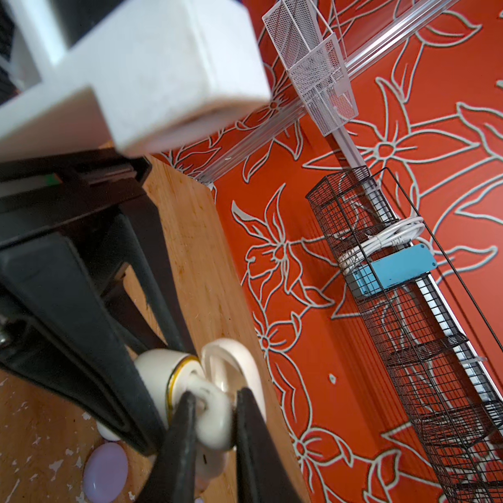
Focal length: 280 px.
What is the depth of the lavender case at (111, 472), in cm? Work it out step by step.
True span ≈ 4.8 cm
Opposite edges: (84, 471), (128, 474)
Span in the image = sqrt((128 - 84)^2 + (474 - 471)^2) = 44 px
Distance from the camera = focal length * true span / span in the image = 280 * 4.8 / 44 = 30.5 cm
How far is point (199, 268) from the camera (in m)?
0.655
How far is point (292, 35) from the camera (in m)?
0.511
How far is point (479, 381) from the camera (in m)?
0.492
